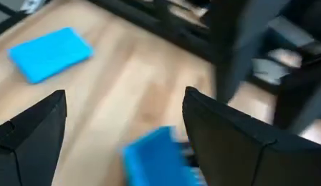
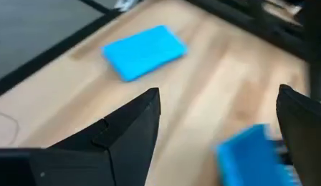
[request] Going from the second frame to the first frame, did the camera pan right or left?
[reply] right
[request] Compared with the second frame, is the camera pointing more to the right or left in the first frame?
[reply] right
